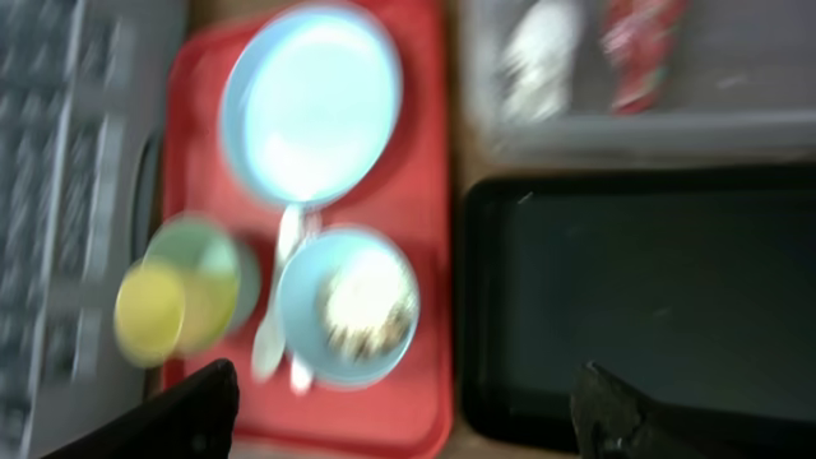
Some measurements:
For the arm to point straight at the light blue bowl @ <313, 93>, its up/down shift in the gripper's own frame is 26 mm up.
The gripper's remaining advance to be level with the black tray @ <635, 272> is 181 mm.
Lining my fingers up with the black tray takes a sideways move of 162 mm right.
In the pointing direction, the distance still to close between the jaws and the light blue bowl @ <313, 93> is 333 mm.
